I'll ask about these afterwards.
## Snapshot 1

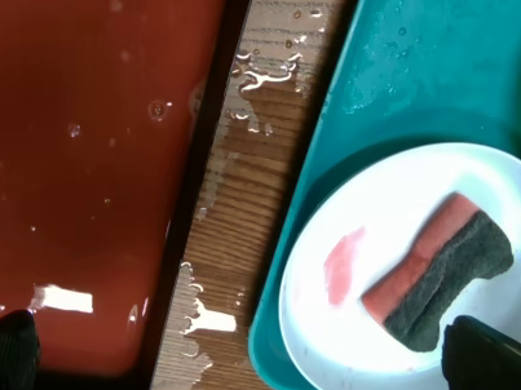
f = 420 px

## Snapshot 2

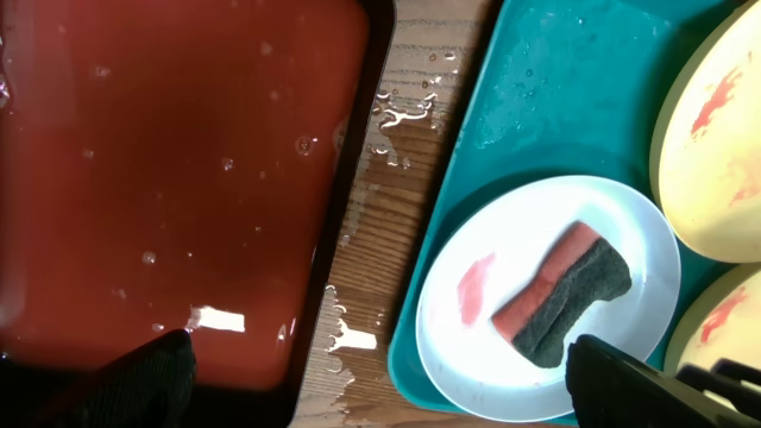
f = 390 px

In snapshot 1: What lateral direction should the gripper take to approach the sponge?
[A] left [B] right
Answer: [B]
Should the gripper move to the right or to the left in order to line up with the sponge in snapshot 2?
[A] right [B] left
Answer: [A]
